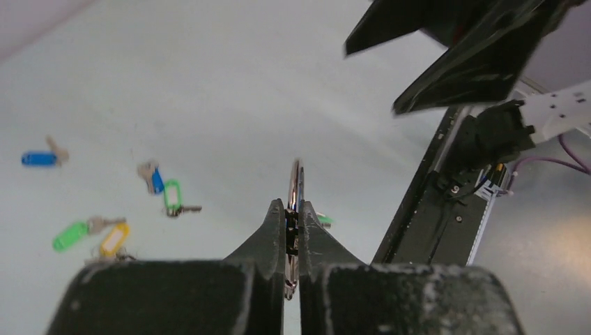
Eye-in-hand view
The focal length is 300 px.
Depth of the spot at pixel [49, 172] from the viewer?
0.45 m

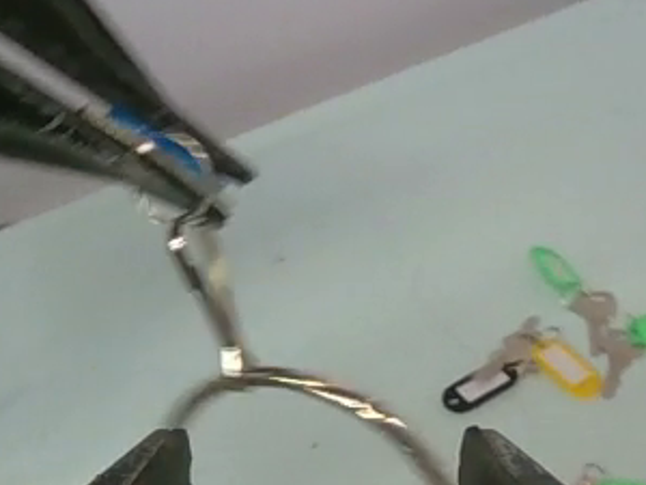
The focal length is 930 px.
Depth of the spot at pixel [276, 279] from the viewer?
0.65 m

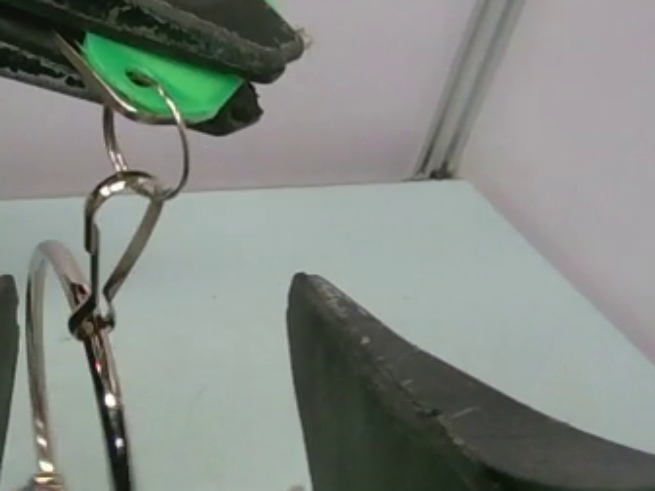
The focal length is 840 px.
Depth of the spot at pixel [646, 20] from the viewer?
0.73 m

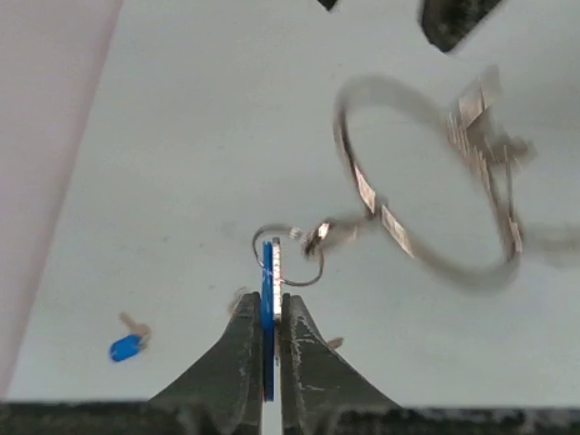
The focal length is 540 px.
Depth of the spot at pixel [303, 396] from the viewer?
0.08 m

